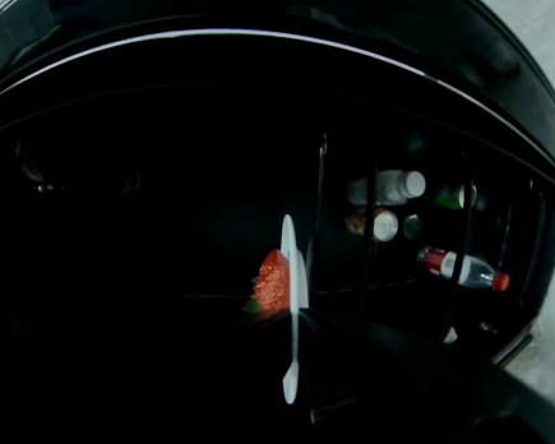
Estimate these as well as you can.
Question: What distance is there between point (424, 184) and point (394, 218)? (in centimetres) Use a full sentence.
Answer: In the real scene, point (424, 184) and point (394, 218) are separated by 9.5 cm, point to point.

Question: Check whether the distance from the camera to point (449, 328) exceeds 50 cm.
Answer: No

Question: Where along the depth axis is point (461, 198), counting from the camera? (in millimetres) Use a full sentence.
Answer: Point (461, 198) is at a depth of 295 mm.

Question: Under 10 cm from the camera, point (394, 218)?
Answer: No

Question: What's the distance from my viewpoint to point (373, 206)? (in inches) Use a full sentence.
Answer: Seen from the camera, point (373, 206) lies at a depth of 7.4 in.

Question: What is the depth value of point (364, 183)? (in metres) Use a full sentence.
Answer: The camera sees point (364, 183) at a depth of 0.349 m.

